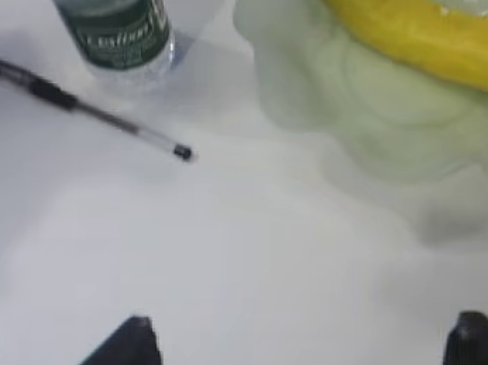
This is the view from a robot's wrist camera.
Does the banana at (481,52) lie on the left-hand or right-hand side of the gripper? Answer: Right
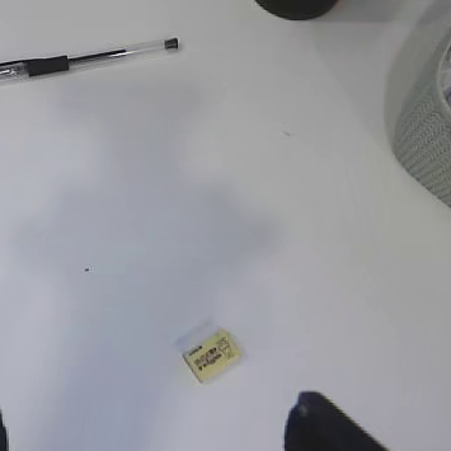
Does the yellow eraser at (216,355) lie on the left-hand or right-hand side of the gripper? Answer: Right
